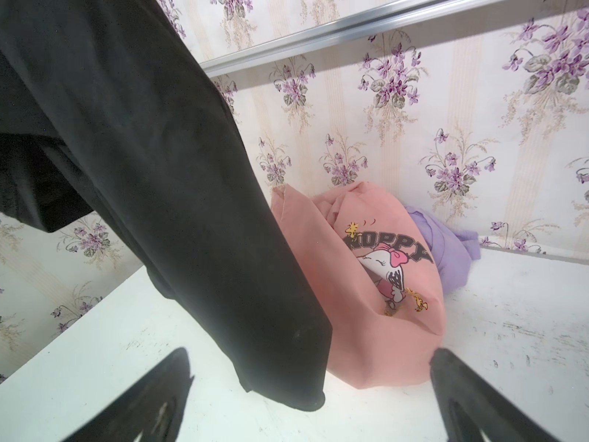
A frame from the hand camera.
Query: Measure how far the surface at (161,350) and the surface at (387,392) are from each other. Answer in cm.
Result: The distance is about 40.7 cm.
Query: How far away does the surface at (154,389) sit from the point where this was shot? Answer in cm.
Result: Somewhere near 7.7 cm.
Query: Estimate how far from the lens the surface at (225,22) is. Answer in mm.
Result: That's 569 mm.
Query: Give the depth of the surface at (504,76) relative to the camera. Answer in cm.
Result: 35.8 cm from the camera.
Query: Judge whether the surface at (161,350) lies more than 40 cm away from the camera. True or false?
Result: true
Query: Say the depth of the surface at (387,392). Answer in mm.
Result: About 328 mm from the camera.
